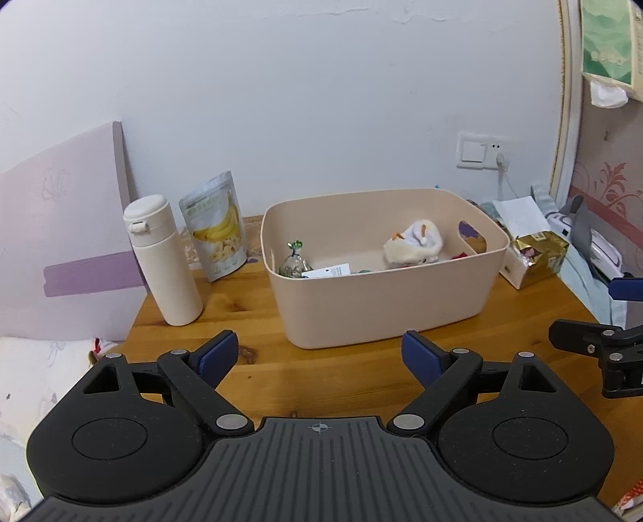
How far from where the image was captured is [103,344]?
623mm

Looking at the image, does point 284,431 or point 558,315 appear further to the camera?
point 558,315

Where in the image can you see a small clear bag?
[293,263]

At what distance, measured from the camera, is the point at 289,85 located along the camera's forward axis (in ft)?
1.780

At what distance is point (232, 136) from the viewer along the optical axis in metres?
0.585

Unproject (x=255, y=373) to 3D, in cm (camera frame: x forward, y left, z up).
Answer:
(32.8, 7.5, -12.9)

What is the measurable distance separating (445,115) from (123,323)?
0.956 metres

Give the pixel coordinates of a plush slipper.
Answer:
[414,245]

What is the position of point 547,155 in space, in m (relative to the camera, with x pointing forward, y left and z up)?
(0.679, -0.698, 0.329)

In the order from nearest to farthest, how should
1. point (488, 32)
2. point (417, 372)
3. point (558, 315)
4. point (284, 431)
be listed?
point (284, 431)
point (417, 372)
point (558, 315)
point (488, 32)

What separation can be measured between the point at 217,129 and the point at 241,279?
13.34 inches

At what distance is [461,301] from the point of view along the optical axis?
0.332m

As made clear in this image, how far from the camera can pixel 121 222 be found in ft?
1.815

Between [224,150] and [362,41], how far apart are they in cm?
38.3

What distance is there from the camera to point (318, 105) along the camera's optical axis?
57.3 cm

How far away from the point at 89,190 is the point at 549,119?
1.234 meters

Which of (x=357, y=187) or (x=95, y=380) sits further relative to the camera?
(x=357, y=187)

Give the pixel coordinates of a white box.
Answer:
[326, 271]

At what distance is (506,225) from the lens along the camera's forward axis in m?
0.429

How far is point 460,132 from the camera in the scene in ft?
2.072
